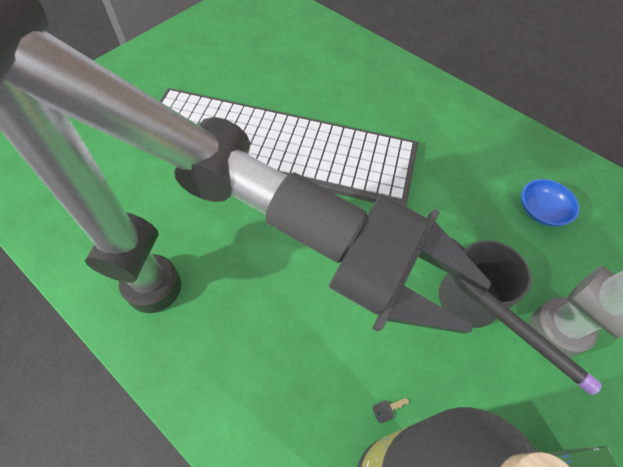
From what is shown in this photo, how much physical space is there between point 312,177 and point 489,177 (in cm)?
28.0

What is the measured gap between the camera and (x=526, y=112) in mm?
1959

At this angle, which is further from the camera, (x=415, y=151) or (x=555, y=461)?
(x=415, y=151)

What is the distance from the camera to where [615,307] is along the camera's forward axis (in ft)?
1.335

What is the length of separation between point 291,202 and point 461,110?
19.73 inches

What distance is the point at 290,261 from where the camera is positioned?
571mm

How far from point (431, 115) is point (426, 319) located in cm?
47.3

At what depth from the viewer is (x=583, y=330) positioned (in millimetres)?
468

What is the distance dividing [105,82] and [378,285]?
0.247m

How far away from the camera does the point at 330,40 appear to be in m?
0.816

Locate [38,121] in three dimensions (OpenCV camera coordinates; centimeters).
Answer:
(-17.5, -7.2, 26.7)

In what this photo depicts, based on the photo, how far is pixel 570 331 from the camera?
482mm

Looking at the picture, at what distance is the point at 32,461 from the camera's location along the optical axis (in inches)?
46.81

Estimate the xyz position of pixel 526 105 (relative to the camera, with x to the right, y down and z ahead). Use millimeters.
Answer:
(1024, -609, 1983)

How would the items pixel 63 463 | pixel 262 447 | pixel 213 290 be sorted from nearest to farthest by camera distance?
1. pixel 262 447
2. pixel 213 290
3. pixel 63 463

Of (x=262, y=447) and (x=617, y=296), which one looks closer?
(x=617, y=296)

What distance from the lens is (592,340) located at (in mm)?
491
